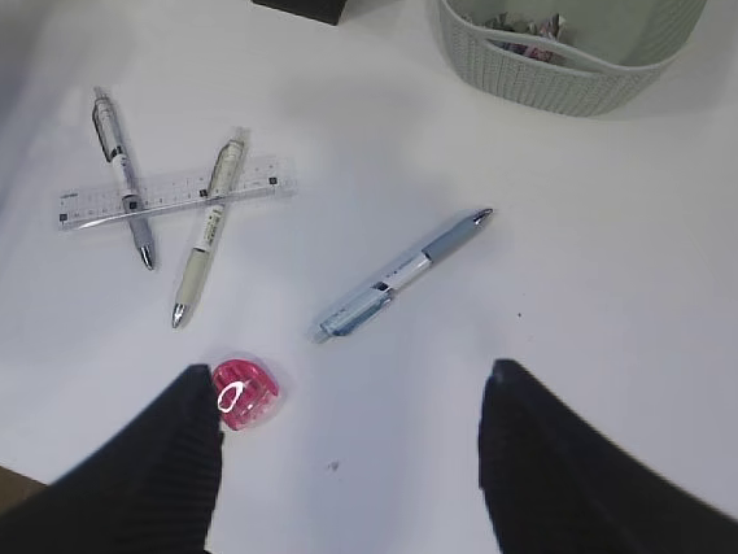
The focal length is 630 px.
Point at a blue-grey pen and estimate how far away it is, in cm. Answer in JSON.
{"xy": [358, 309], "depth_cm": 41.4}
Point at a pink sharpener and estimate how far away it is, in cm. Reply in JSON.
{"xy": [247, 388], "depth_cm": 40.0}
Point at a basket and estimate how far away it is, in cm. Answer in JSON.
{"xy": [629, 11], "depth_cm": 45.7}
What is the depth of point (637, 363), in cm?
39.8
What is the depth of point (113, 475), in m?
0.080
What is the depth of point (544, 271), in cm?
41.9
